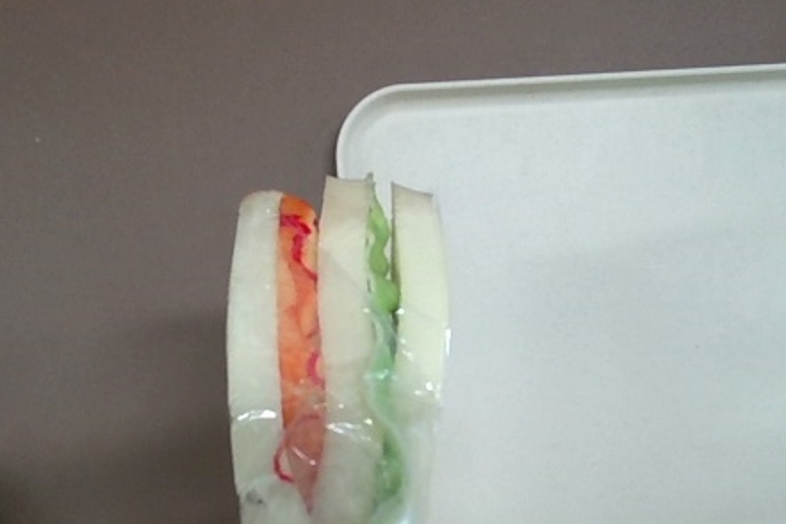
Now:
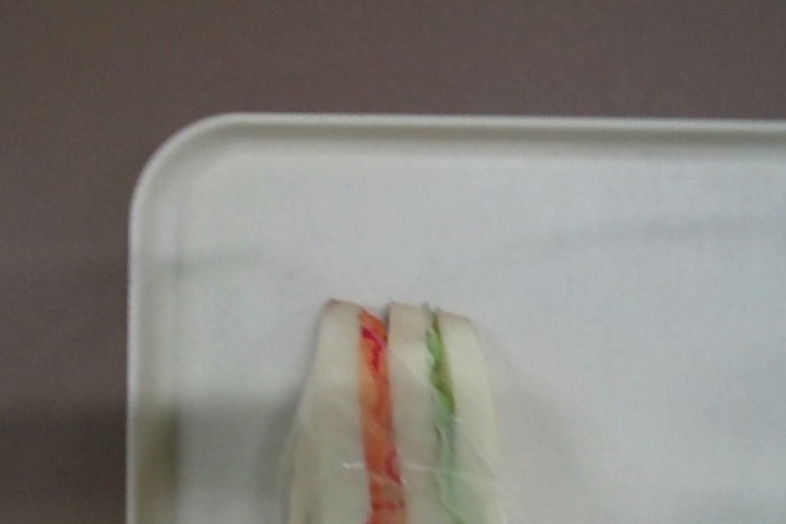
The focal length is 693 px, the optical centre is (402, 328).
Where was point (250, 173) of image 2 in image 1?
[403, 124]
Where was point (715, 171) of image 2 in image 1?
[698, 101]
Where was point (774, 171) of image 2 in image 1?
[734, 98]
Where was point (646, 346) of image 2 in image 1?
[664, 216]
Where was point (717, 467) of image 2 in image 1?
[714, 290]
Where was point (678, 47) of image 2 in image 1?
[668, 22]
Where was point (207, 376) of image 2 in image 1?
hidden
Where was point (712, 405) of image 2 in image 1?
[708, 250]
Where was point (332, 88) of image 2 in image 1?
[450, 64]
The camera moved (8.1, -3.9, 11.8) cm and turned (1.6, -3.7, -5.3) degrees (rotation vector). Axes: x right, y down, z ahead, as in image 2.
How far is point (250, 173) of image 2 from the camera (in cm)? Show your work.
Same point in image 1: (403, 124)
Lens distortion: small
Corrected for the turn = (403, 124) rotated by (-1.6, 3.7, 5.3) degrees = (465, 147)
Shift in x = 465 - 250 = 215 px
Pixels from centre = 465 - 402 = 63 px
Depth = (focal length * move right - pixels from centre * move ahead) / shift = (693 * 8.1 - 63 * 11.8) / 215 = (5613.3 - 743.4) / 215 = 4869.9 / 215 = 22.7 cm
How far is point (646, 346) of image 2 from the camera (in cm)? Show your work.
Same point in image 1: (664, 216)
Lens distortion: small
Corrected for the turn = (664, 216) rotated by (-1.6, 3.7, 5.3) degrees = (724, 260)
Shift in y = 260 - 346 = -86 px
Pixels from centre = 260 - 328 = -68 px
Depth = (focal length * move down - pixels from centre * move ahead) / shift = (693 * (-3.9) - (-68) * 11.8) / (-86) = (-2702.7 - (-802.4)) / (-86) = -1900.3 / (-86) = 22.1 cm
